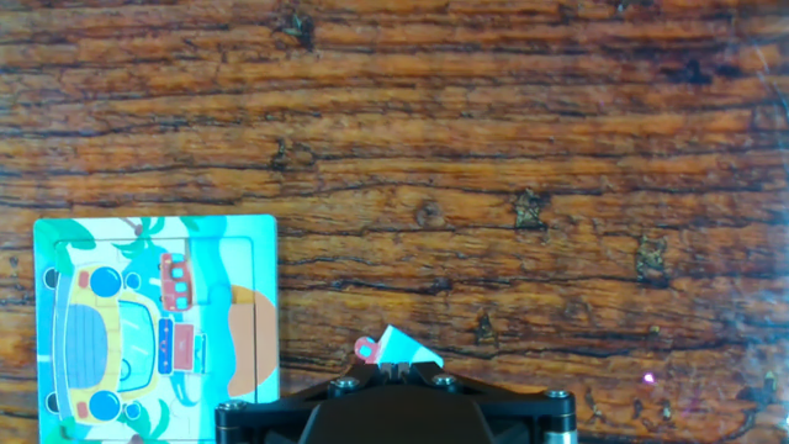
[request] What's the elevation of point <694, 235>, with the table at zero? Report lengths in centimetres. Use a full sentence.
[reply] Relative to the table, the height of point <694, 235> is 0.0 centimeters.
